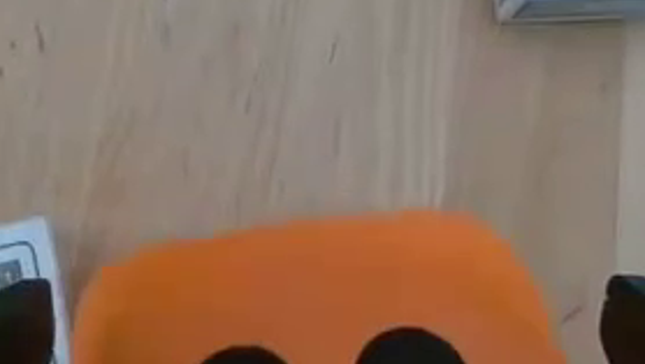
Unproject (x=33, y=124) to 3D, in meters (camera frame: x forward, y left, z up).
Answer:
(0.193, 0.077, 0.015)

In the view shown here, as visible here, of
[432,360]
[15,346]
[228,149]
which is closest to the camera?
[15,346]

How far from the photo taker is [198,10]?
20.5 centimetres

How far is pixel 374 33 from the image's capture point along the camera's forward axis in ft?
0.692

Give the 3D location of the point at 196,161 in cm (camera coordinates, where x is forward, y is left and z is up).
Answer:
(19.6, 3.4, 0.6)

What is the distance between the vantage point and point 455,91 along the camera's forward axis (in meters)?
0.210

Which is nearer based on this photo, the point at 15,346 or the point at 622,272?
the point at 15,346

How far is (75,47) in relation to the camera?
0.652 feet

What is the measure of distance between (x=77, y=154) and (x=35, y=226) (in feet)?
0.096

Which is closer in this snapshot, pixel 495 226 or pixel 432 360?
pixel 432 360

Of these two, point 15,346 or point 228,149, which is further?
point 228,149

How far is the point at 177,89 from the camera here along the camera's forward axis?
0.656ft

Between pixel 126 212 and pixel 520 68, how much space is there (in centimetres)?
11.5

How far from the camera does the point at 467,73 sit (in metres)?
0.212

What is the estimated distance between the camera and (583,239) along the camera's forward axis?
0.674ft

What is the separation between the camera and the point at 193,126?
0.198 metres

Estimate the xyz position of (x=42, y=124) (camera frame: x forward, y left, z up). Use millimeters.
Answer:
(193, 75, 15)

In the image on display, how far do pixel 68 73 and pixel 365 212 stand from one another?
0.289 feet

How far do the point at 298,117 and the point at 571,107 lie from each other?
76 millimetres

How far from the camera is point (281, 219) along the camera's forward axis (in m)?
0.196

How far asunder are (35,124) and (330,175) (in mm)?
80

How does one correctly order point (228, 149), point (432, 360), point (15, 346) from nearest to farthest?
point (15, 346), point (432, 360), point (228, 149)

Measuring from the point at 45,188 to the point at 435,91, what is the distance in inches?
4.25
